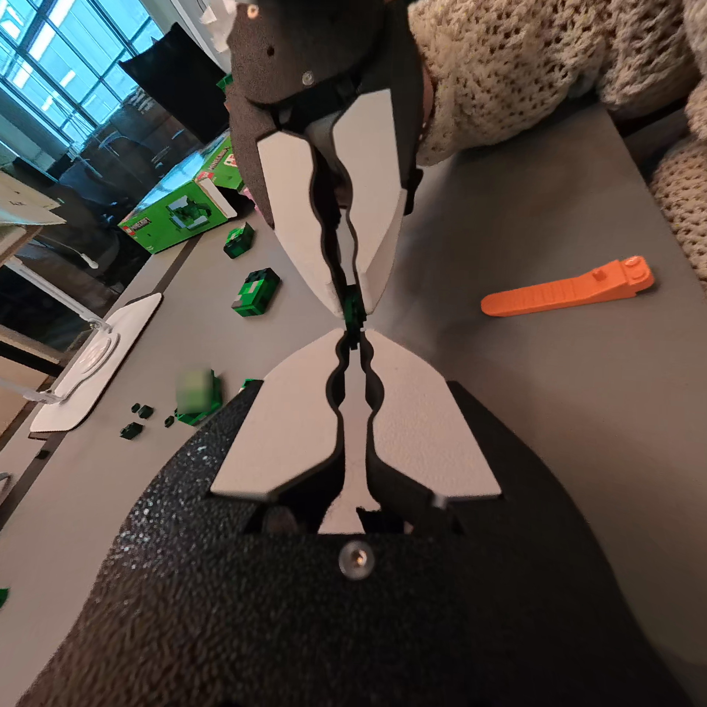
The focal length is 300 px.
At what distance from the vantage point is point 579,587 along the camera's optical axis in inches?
1.96

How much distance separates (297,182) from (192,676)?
0.513ft

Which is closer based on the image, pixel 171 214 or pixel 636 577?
pixel 636 577

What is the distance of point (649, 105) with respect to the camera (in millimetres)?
207

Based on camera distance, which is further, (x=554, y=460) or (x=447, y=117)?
(x=447, y=117)

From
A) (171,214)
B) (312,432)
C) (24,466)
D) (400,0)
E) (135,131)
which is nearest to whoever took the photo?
(312,432)

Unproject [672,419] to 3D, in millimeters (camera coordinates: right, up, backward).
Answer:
(122, -25, -113)

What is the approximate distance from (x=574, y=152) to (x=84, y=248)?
3391 millimetres

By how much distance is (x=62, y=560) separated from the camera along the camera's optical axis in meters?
0.24

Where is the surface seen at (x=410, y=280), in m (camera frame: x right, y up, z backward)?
(0.043, 0.055, -0.222)

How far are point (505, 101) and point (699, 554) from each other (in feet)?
0.91

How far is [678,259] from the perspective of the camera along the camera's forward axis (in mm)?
142

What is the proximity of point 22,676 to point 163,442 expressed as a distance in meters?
0.16

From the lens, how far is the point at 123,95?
3880 mm

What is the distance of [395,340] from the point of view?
0.653 feet

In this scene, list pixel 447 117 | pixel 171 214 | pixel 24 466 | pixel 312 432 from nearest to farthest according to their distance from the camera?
1. pixel 312 432
2. pixel 447 117
3. pixel 24 466
4. pixel 171 214

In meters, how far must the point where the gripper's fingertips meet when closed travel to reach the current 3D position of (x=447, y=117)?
0.18

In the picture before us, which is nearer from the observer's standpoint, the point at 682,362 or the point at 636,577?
the point at 636,577

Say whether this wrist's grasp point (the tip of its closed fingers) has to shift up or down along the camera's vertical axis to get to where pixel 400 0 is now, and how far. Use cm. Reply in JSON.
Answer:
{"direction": "up", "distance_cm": 13.2}

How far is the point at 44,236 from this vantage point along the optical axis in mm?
2418

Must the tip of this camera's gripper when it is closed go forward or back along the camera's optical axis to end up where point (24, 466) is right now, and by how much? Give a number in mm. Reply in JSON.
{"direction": "forward", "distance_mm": 229}

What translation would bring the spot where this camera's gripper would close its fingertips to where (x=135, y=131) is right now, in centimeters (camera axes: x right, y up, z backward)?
(-229.0, 231.9, -296.9)

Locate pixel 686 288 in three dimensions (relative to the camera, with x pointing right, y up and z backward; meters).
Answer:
(0.150, 0.029, -0.134)

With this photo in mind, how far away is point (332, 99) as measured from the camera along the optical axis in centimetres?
13.7

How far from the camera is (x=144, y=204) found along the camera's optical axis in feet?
1.83

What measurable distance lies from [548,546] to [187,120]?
1.65m

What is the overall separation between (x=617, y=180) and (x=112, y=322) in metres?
0.66
